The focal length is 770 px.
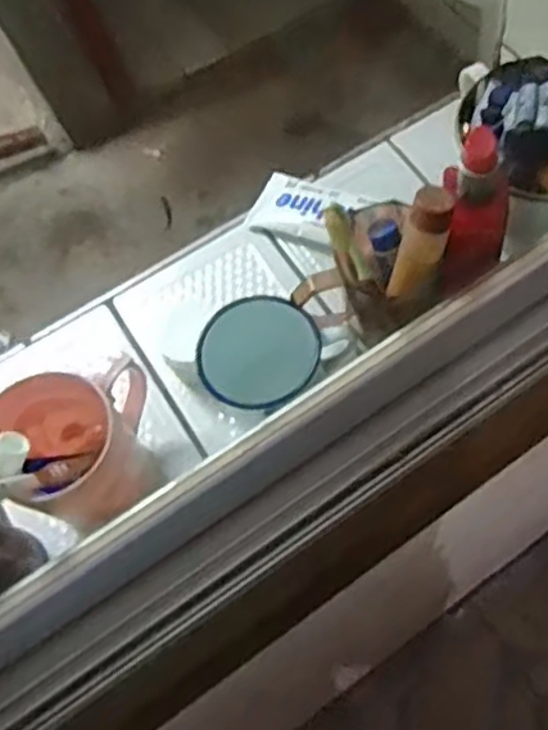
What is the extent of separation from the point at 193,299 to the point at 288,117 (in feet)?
4.510

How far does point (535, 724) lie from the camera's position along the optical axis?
52.67 inches

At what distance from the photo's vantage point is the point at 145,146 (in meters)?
2.035

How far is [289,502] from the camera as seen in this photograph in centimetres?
55.7

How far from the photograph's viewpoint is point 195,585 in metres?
0.542

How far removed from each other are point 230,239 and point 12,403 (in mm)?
228

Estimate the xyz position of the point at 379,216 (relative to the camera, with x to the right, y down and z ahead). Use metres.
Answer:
(0.079, -0.109, 0.556)

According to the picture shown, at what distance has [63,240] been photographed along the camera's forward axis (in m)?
2.005

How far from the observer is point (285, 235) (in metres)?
0.672

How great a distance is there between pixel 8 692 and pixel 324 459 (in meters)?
0.245

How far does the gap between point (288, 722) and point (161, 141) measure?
56.03 inches

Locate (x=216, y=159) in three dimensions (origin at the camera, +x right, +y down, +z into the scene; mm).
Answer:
(-132, -513, 1953)

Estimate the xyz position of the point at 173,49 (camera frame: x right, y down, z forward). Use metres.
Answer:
(-0.252, -0.839, 2.085)

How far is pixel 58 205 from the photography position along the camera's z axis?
6.738ft

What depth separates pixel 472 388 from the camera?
56.0 cm

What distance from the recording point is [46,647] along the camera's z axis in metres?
0.538
